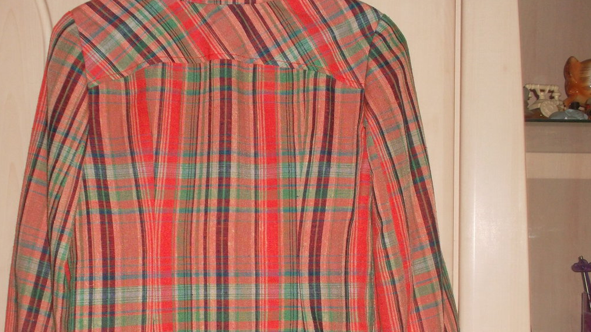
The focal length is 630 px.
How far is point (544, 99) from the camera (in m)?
0.96
